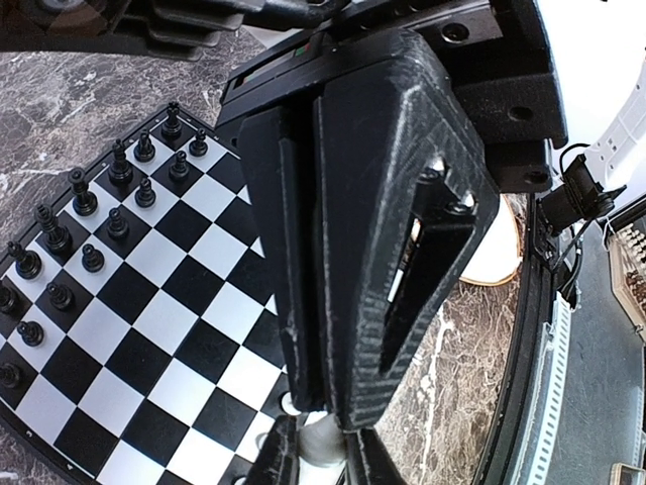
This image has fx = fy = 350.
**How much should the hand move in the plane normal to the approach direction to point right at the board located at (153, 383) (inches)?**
Left by 3.9 in, down by 2.6 in

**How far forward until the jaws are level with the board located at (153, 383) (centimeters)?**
Roughly 7.0 cm

